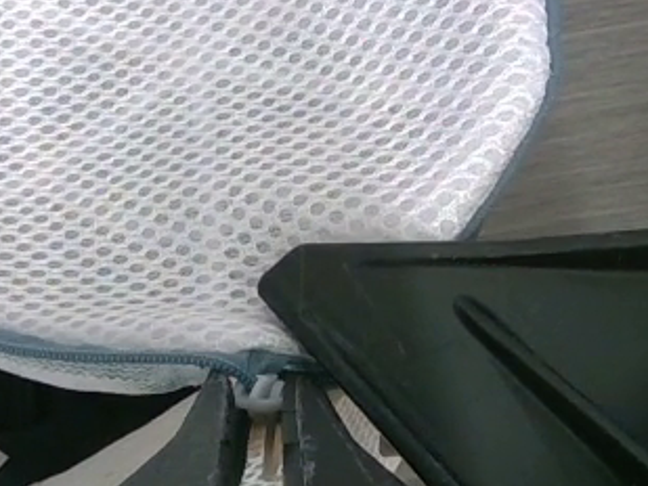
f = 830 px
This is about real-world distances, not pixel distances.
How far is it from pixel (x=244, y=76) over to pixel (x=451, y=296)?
approx. 0.064 meters
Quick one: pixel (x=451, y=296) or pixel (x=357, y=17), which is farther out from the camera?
pixel (x=357, y=17)
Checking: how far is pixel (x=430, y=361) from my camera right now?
approx. 0.127 meters
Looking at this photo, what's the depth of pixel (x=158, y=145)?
approx. 0.158 meters
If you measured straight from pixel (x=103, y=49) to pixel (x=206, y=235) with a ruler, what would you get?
approx. 0.047 meters
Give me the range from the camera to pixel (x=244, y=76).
approx. 0.163 meters
